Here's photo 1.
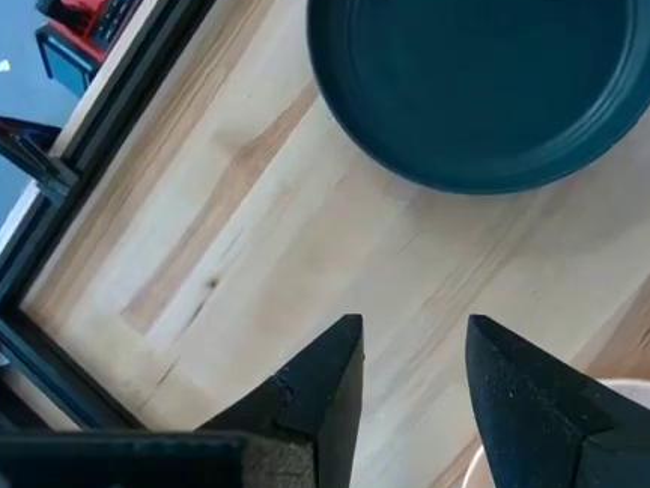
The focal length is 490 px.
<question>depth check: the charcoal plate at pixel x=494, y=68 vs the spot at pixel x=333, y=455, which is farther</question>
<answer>The charcoal plate at pixel x=494, y=68.</answer>
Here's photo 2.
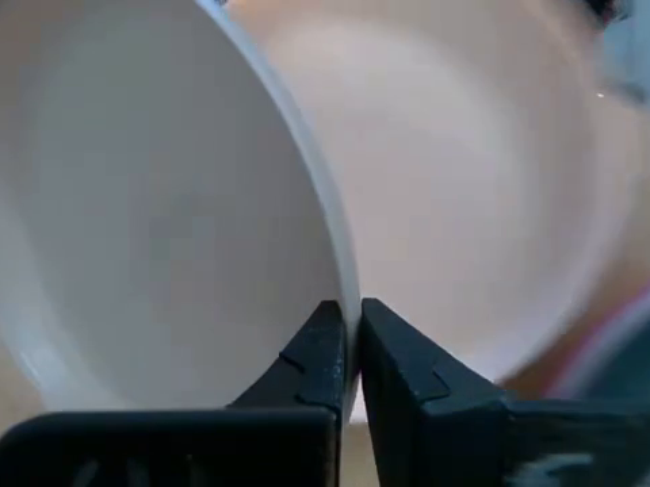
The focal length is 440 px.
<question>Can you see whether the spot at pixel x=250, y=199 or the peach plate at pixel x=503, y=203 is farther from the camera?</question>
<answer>The peach plate at pixel x=503, y=203.</answer>
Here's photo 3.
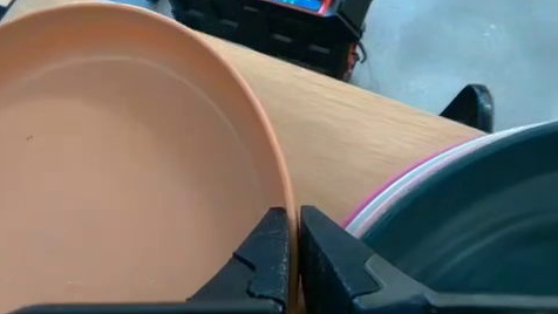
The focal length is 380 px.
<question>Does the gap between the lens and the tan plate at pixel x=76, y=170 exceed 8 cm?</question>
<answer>Yes.</answer>
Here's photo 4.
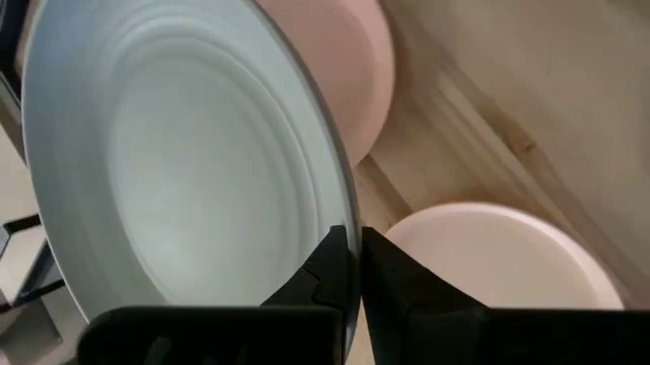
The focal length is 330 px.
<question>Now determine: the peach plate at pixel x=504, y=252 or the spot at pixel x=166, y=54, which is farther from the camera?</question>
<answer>The peach plate at pixel x=504, y=252.</answer>
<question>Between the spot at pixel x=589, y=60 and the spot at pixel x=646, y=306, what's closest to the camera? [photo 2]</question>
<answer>The spot at pixel x=646, y=306.</answer>
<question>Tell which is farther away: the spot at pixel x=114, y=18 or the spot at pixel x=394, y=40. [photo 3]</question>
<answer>The spot at pixel x=394, y=40.</answer>
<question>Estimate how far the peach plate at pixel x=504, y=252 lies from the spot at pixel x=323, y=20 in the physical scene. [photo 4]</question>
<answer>24.6 cm.</answer>
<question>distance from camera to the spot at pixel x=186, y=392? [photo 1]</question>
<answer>35.0 cm.</answer>
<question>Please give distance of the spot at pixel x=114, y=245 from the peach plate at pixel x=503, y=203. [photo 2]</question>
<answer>24.7 cm.</answer>
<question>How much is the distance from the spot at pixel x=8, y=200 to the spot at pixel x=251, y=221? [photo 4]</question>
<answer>32.9 cm.</answer>
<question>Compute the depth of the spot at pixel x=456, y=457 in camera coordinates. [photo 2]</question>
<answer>5.2 cm.</answer>
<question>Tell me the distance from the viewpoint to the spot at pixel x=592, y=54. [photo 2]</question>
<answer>30.4 cm.</answer>
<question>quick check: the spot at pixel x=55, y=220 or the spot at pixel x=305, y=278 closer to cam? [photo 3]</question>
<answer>The spot at pixel x=305, y=278.</answer>
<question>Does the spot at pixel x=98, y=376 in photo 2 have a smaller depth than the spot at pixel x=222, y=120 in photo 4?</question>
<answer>No.</answer>
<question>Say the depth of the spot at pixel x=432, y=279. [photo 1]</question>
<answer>29.7 cm.</answer>
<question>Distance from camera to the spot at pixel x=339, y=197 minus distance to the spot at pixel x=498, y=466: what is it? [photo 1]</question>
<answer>23.1 cm.</answer>
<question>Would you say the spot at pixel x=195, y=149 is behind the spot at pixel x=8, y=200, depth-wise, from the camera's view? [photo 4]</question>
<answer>No.</answer>
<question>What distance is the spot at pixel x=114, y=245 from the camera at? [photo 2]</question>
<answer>15.7 cm.</answer>
